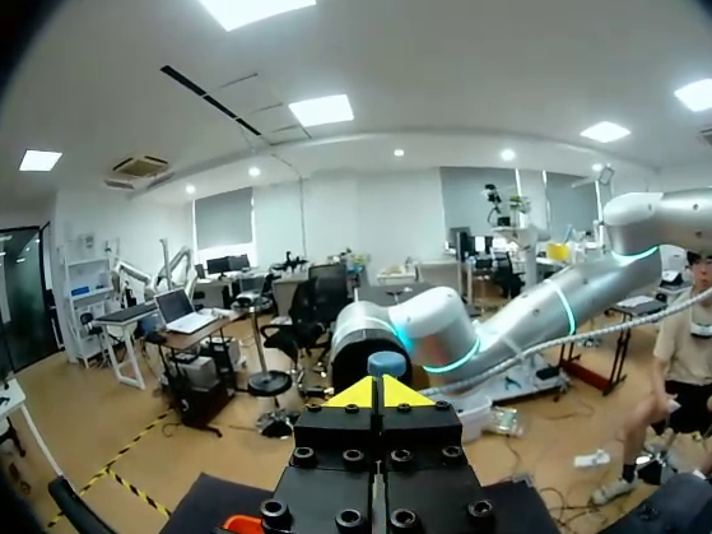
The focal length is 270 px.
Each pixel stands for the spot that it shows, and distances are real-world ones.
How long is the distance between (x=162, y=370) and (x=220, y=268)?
3.232m

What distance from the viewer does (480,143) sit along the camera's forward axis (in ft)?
10.807

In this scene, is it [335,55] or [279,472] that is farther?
[335,55]

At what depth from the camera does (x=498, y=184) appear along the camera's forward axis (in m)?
4.647

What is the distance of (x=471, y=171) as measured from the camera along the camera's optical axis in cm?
466.5

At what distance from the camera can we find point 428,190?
15.638 ft

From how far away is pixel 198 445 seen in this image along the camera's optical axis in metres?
1.304

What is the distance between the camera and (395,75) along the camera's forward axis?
189.0 centimetres

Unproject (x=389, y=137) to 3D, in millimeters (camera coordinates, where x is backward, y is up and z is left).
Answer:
(-3176, 1674, -400)

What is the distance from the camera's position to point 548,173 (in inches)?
173.23

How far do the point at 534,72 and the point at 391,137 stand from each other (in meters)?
2.000

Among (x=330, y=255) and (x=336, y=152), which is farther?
(x=330, y=255)

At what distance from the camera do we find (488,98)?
214.4 centimetres

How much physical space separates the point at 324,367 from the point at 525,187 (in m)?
5.052

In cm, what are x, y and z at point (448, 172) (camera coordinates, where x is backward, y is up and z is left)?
(-470.8, 181.0, -173.7)

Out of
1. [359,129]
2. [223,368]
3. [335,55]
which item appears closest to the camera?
[335,55]

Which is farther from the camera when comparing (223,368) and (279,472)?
(223,368)

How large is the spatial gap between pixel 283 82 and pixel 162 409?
2.979 meters

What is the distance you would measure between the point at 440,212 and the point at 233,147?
366.7cm

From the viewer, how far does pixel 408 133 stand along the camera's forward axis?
3.106m

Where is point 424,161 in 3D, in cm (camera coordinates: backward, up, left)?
(-436.4, 185.8, -117.3)

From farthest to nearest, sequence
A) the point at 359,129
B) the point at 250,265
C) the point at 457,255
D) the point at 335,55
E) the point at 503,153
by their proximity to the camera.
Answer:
the point at 250,265, the point at 457,255, the point at 503,153, the point at 359,129, the point at 335,55

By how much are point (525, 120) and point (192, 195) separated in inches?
231.75
